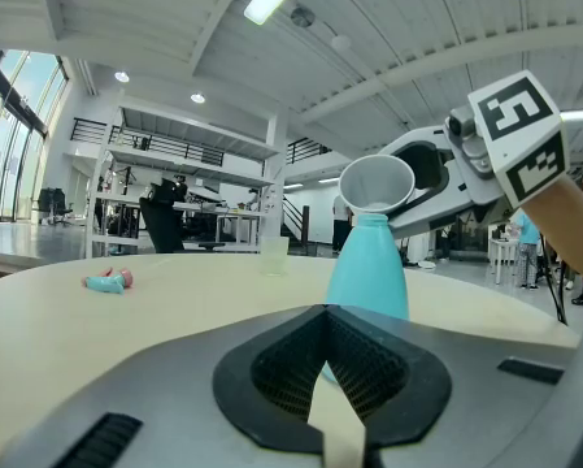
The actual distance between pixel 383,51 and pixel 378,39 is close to 0.17 m.
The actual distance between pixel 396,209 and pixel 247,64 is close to 2.88 m.
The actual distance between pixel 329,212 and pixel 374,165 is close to 5.56 m.
